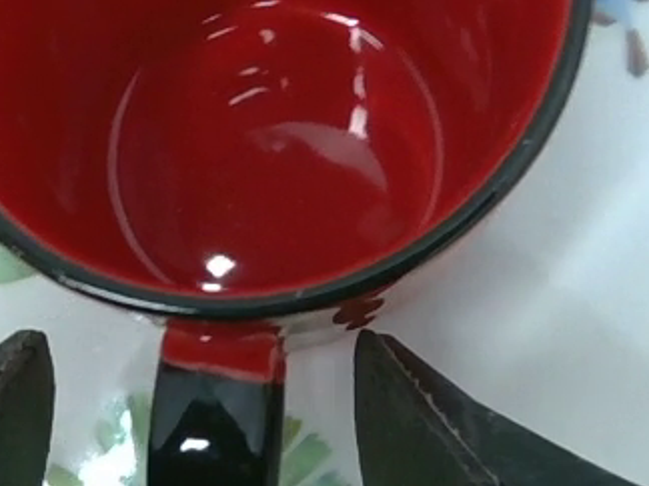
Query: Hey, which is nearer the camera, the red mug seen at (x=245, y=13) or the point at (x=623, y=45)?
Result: the red mug seen at (x=245, y=13)
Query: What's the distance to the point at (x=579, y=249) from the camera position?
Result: approx. 18.8 cm
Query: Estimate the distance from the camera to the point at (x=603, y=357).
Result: approx. 18.3 cm
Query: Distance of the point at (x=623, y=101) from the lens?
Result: approx. 19.4 cm
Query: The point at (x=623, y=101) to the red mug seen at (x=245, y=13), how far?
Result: approx. 8.4 cm
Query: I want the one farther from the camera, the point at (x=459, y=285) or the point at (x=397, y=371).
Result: the point at (x=459, y=285)
